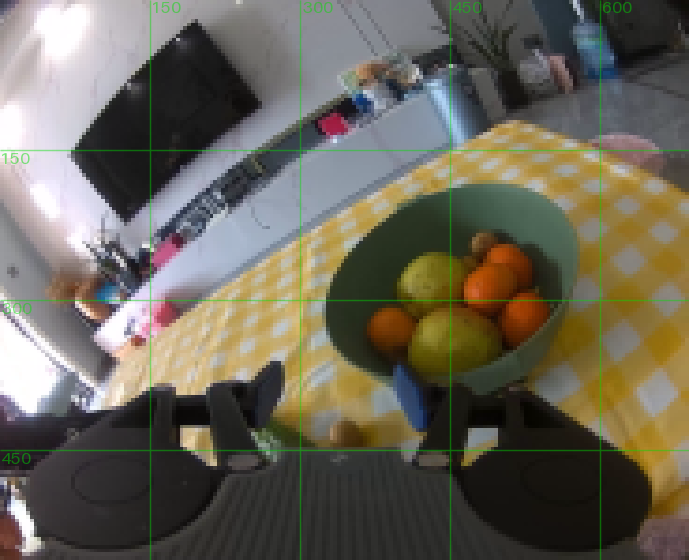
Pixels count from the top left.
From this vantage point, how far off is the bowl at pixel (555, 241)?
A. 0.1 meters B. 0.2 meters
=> B.
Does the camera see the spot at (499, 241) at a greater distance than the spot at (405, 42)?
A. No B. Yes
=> A.
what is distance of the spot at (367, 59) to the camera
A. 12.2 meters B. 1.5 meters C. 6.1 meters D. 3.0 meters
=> B.
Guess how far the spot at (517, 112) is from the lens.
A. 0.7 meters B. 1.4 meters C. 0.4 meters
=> B.
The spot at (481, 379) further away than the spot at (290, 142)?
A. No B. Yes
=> A.
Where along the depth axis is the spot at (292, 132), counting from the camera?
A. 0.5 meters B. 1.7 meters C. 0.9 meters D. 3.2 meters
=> B.
